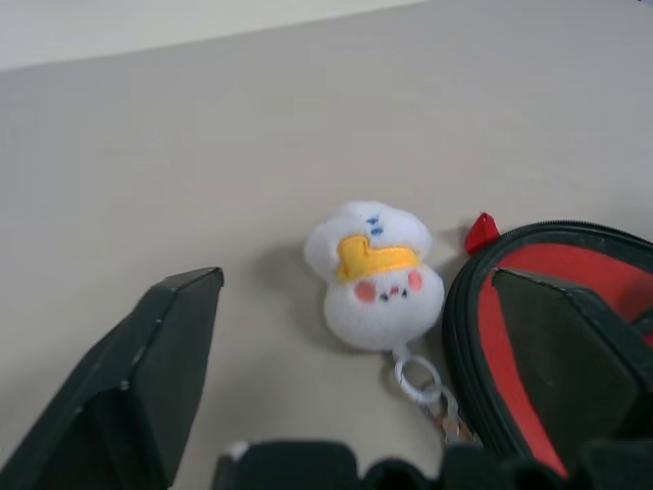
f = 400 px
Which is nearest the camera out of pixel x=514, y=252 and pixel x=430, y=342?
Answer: Pixel x=430, y=342.
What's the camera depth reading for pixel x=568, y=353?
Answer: 0.073 metres.
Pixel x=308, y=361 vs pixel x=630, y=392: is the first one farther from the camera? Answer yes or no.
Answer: Yes.
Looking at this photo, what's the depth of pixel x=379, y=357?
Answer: 0.180 metres.
